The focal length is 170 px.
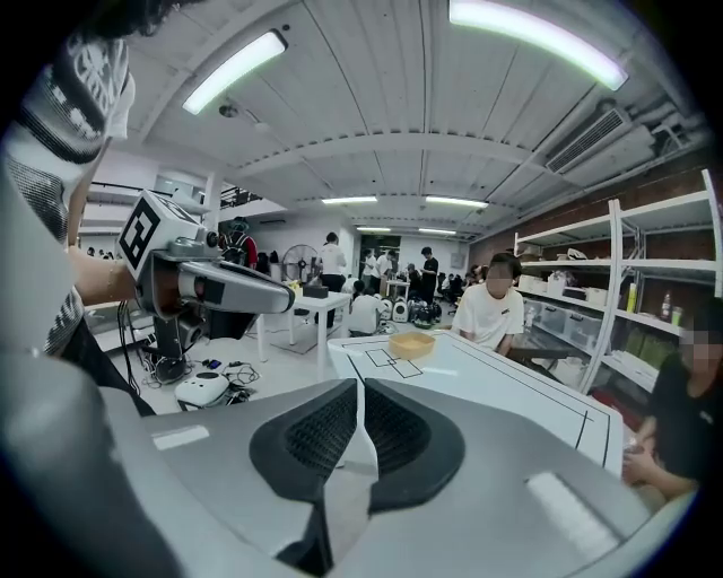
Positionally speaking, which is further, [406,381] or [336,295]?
[336,295]

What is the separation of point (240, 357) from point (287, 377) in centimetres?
69.0

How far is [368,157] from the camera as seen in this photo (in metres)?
2.471

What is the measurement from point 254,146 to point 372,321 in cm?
338.0

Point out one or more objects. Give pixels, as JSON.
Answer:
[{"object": "container", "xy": [410, 346]}]

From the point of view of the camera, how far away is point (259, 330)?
157.8 cm

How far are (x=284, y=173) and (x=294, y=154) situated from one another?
33.54 inches

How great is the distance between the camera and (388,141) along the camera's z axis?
189.0 cm

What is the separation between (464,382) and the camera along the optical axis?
1.388 ft

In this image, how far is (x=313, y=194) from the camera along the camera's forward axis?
4.138 metres

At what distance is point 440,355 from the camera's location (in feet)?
1.926

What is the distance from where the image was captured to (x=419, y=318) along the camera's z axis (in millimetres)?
3383

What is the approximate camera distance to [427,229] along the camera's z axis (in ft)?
17.314

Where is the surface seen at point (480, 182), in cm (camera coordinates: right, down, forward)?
(235.4, -214.1, 259.9)

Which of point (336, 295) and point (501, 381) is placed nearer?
point (501, 381)

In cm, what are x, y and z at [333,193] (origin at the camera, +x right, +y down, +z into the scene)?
(-69.6, -254.7, 405.9)

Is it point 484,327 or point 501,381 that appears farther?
point 484,327

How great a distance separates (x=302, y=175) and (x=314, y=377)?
3755 millimetres
